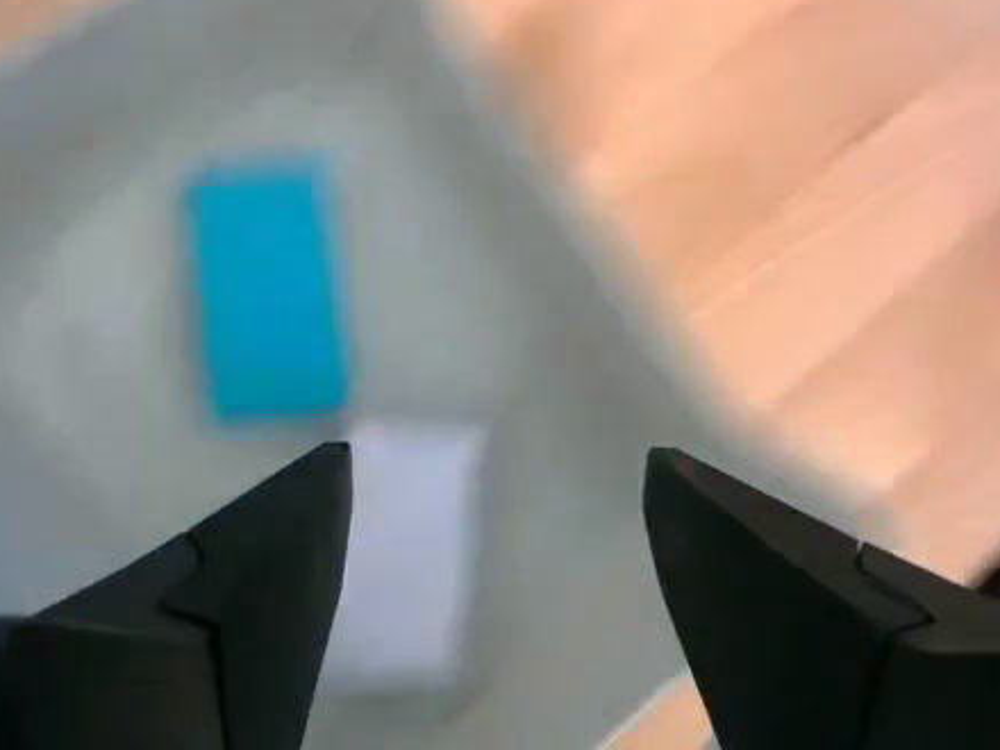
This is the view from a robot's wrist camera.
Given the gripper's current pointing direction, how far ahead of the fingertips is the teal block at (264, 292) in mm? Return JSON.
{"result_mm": 75}
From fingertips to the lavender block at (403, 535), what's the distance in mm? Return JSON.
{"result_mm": 101}
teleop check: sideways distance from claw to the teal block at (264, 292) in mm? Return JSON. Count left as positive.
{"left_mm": 50}
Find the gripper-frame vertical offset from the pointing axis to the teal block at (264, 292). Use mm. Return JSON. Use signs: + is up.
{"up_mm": 7}
